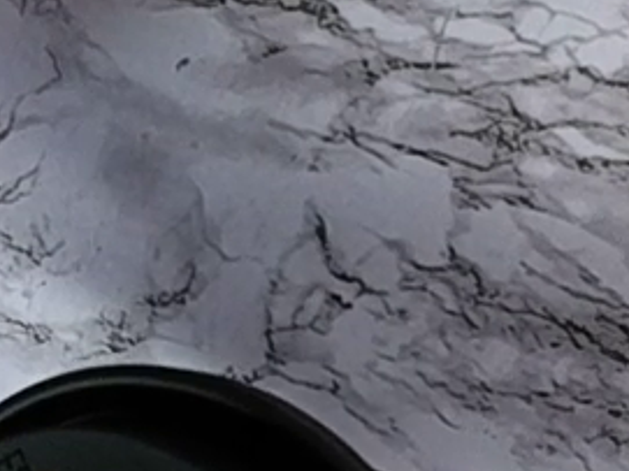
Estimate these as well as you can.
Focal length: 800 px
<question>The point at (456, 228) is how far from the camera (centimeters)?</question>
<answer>21.7</answer>
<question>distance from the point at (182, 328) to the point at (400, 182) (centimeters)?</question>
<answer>7.7</answer>
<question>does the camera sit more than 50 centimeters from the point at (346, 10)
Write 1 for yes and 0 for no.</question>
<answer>0</answer>
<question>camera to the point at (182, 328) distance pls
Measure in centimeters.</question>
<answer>23.5</answer>
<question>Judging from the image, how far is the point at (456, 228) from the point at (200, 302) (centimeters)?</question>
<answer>7.8</answer>
